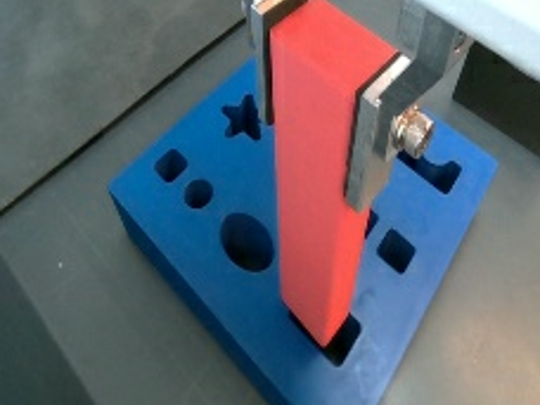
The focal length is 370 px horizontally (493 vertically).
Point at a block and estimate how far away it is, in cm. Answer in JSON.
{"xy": [320, 55], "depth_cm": 12.1}
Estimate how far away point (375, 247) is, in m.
0.268
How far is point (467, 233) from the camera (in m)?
0.338
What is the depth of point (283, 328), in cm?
23.8
